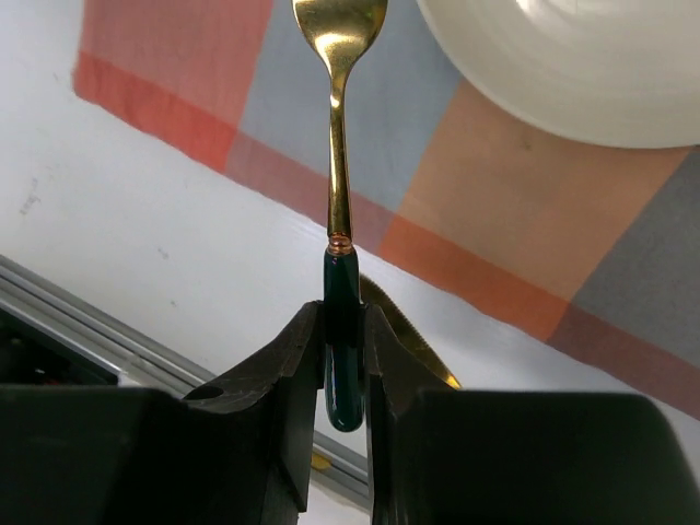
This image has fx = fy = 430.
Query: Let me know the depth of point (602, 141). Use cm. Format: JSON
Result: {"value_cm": 17.3}
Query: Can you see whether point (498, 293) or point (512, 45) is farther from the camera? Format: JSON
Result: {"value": "point (498, 293)"}
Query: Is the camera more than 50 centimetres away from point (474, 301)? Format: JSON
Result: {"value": false}
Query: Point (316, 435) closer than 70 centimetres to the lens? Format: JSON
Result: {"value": true}
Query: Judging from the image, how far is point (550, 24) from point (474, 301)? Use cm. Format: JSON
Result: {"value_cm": 13.7}
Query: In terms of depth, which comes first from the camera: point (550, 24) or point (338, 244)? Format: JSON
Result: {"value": "point (338, 244)"}
